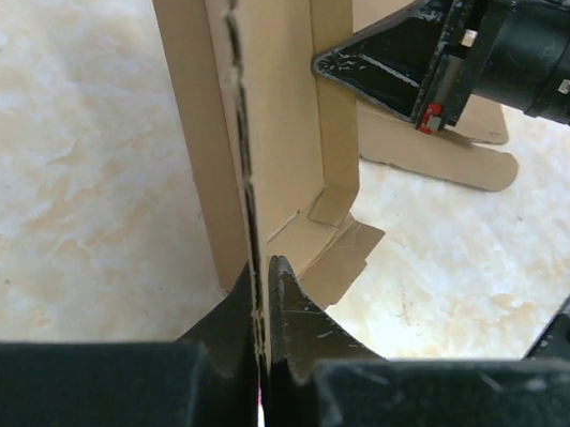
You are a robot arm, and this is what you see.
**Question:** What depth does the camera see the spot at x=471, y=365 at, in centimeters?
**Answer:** 3.4

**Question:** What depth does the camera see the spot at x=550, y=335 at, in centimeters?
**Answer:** 41.9

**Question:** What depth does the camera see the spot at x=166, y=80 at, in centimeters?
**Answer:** 35.6

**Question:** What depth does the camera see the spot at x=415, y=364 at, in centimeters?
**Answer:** 3.4

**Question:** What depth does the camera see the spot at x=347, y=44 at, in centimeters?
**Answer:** 29.2

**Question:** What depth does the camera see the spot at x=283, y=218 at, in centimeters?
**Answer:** 32.5

